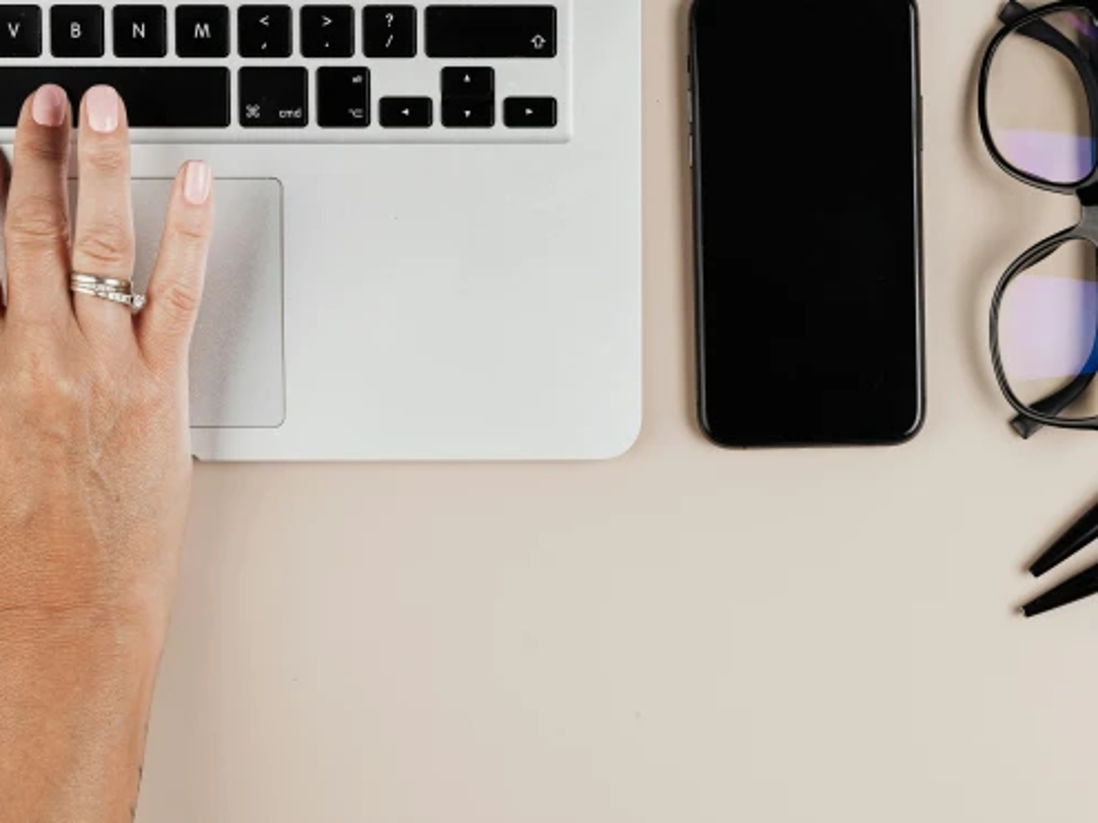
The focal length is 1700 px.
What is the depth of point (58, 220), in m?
0.498
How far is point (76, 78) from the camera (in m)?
0.504
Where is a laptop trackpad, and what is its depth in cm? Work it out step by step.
Location: (229, 298)
Opposite edges: (171, 183), (265, 427)
Size in pixels = sqrt((265 - 171)^2 + (427 - 183)^2) = 261 px
Physical size: about 7.8 cm
Distance = focal length * physical size / size in pixels = 1700 * 7.8 / 261 = 50.8 cm
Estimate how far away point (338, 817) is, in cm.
53.4
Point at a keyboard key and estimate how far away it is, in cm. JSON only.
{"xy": [131, 83], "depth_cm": 50.2}
